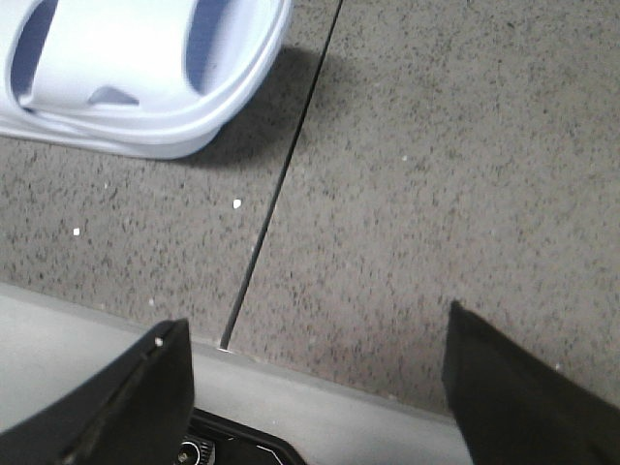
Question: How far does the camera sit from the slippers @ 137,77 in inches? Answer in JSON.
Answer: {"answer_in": 9.8}

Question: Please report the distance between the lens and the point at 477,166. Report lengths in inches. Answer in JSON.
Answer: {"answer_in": 12.1}

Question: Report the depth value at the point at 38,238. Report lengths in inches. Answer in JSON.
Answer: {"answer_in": 12.1}

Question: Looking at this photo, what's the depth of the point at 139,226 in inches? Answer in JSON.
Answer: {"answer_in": 12.0}

